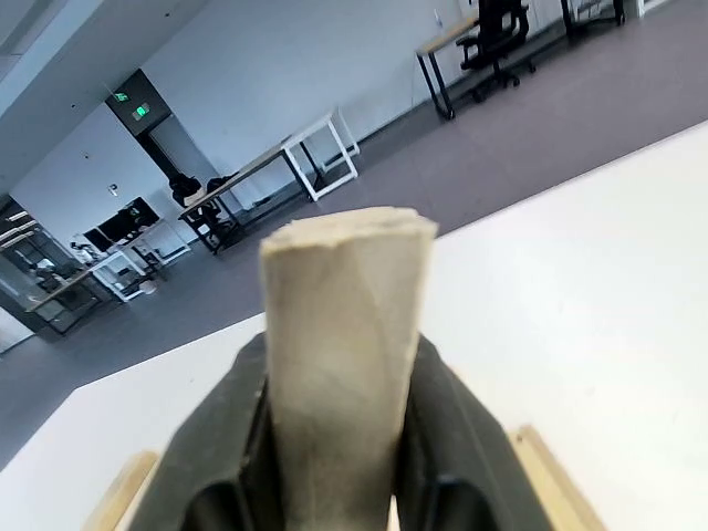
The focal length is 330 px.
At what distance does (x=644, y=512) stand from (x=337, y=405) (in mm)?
220

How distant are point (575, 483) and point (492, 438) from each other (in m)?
0.20

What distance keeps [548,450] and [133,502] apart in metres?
0.43

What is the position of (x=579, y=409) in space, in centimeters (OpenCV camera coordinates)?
(15.4, 8.1, 22.7)

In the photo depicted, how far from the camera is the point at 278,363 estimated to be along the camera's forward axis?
0.06 m

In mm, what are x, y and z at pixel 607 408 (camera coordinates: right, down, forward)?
(169, 78, 220)

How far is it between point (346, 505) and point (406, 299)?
0.04 m

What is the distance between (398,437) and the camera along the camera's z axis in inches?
2.45

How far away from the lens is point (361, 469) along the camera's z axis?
64mm

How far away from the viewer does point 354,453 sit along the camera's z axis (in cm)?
6.2

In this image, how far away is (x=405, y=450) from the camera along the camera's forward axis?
6.2 centimetres

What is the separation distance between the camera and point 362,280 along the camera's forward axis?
54 mm

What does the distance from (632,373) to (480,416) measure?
0.788 feet

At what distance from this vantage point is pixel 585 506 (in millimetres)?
184

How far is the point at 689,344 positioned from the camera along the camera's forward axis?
22.2cm

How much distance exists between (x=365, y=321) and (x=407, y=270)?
0.035 ft

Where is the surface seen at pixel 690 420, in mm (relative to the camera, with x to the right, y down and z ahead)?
(199, 76, 192)

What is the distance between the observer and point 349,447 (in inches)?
2.43
